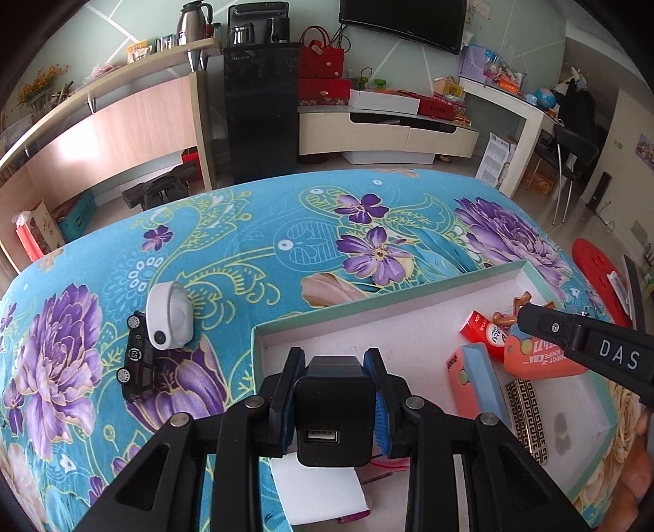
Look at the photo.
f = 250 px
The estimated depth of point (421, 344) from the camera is 7.3 in.
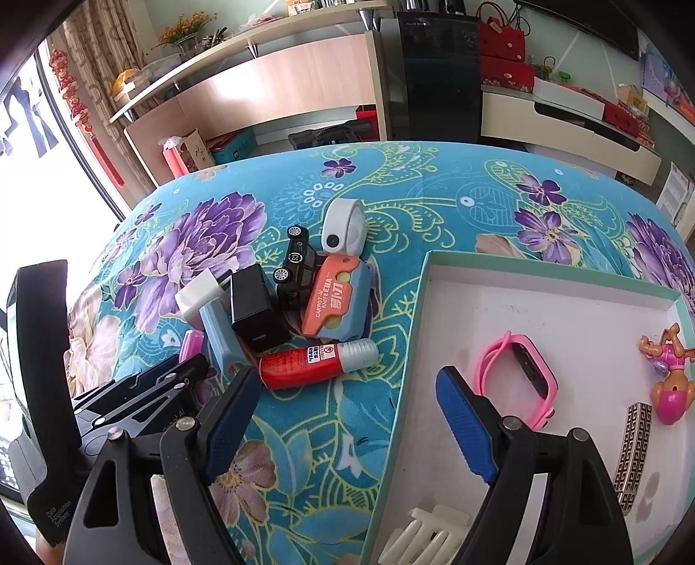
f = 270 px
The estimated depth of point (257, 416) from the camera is 6.3 in.
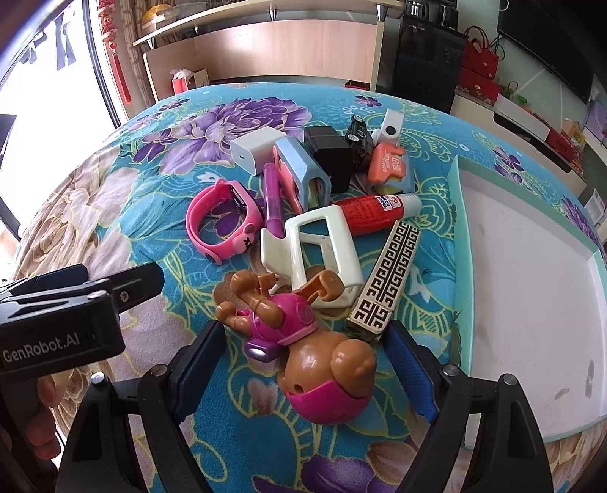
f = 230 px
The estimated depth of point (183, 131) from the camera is 9.8 in.
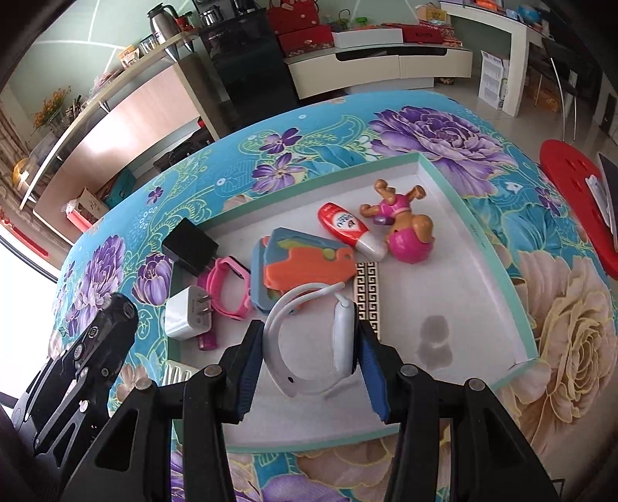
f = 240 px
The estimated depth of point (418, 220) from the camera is 6.3 in.
